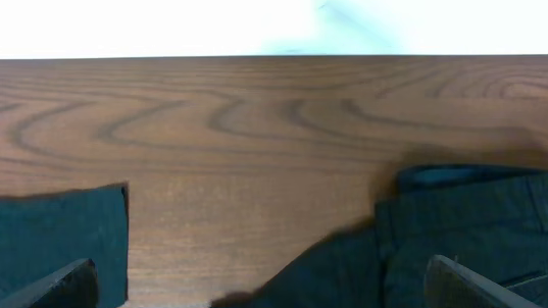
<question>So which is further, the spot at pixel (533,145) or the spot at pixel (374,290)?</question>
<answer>spot at pixel (533,145)</answer>
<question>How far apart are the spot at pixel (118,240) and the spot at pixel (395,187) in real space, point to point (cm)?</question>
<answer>32.0</answer>
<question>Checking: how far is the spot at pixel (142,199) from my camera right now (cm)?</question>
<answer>37.0</answer>
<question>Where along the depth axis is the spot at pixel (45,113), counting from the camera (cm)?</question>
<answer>39.4</answer>
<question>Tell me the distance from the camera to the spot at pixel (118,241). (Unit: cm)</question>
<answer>35.4</answer>
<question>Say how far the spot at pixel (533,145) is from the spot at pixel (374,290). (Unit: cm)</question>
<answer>27.7</answer>
